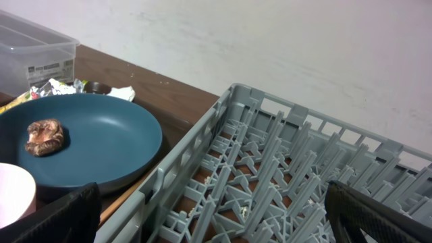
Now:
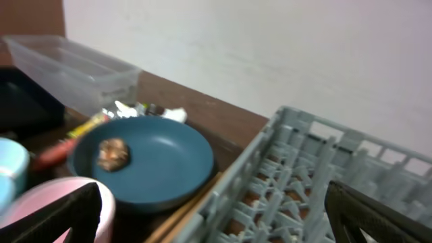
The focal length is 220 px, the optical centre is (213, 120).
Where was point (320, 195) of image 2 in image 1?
[267, 166]
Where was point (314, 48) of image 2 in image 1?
[265, 26]
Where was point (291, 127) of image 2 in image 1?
[243, 105]
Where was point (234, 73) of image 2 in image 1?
[187, 51]
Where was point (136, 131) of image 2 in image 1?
[75, 111]
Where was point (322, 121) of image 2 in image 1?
[271, 97]
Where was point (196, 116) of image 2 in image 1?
[146, 95]
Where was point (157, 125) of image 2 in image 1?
[100, 104]
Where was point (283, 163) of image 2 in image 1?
[234, 139]
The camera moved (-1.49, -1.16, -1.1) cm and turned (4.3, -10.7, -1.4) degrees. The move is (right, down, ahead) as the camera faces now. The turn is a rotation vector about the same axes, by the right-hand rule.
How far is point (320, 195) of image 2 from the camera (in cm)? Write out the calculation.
In image 1: (267, 166)
Lens distortion: small
Without the rotation = (267, 166) rotated by (-4.3, 10.7, 1.4) degrees = (313, 189)
Disparity in x = 313 − 320 = -7 px, too small to triangulate
Depth by eye ≈ 32.7 cm
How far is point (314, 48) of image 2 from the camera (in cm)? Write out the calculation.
In image 1: (265, 26)
Lens distortion: small
Without the rotation = (265, 26) rotated by (-4.3, 10.7, 1.4) degrees = (311, 41)
Disparity in y = 41 − 48 = -7 px, too small to triangulate
Depth by eye ≈ 53.3 cm
